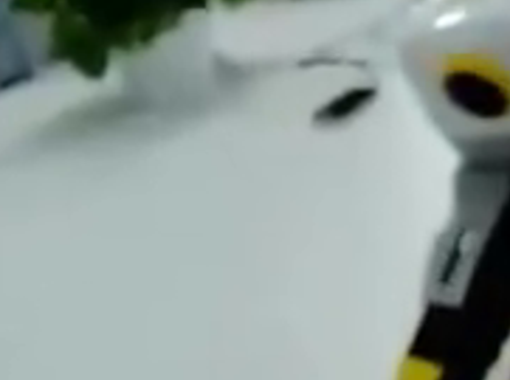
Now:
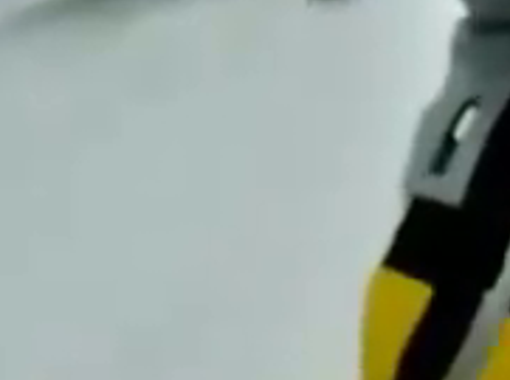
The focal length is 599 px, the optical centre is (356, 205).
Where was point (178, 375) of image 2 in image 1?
out of view
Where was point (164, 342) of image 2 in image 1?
out of view
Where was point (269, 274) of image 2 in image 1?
out of view
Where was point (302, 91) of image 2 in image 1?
[313, 226]
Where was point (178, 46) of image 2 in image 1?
[197, 175]
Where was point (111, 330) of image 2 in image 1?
out of view
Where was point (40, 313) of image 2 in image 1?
out of view
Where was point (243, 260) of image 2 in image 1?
out of view
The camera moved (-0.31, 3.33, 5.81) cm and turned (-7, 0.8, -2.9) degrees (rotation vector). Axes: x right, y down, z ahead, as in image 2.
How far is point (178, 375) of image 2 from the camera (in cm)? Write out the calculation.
Same point in image 1: out of view, so can't triangulate
Estimated depth ≈ 17.8 cm
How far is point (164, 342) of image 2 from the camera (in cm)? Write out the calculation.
Same point in image 1: out of view, so can't triangulate
Estimated depth ≈ 19.1 cm
